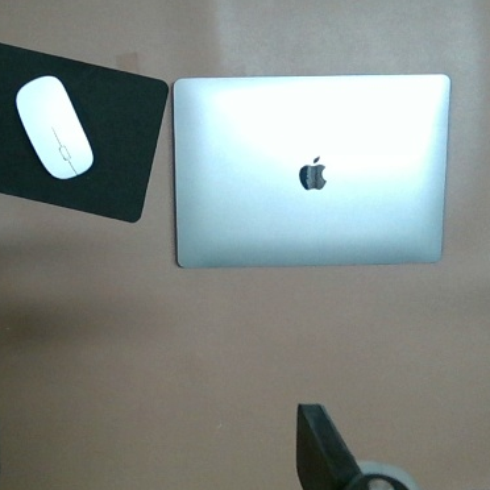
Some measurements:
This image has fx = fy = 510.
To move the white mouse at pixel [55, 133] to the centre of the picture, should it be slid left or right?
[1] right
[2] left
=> 1
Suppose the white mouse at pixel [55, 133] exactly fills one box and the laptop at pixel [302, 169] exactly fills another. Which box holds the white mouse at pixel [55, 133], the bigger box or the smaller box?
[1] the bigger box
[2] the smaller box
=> 2
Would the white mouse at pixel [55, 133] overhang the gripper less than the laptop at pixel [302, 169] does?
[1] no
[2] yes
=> 2
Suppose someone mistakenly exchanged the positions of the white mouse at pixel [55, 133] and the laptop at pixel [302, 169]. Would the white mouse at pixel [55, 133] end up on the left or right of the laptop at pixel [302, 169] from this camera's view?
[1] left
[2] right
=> 2
